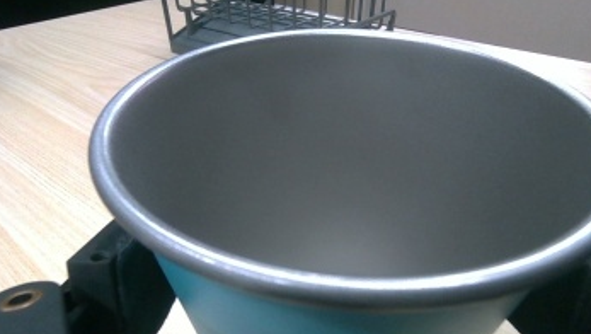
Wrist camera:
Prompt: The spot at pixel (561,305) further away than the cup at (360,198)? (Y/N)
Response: N

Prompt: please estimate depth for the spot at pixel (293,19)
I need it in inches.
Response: 15.9 inches

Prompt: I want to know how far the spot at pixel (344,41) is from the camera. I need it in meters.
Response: 0.104 meters

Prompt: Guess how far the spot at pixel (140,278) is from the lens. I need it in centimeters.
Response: 7.3 centimeters

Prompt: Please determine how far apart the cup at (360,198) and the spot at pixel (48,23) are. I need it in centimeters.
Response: 60.7 centimeters

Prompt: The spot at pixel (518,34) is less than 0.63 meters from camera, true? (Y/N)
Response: N

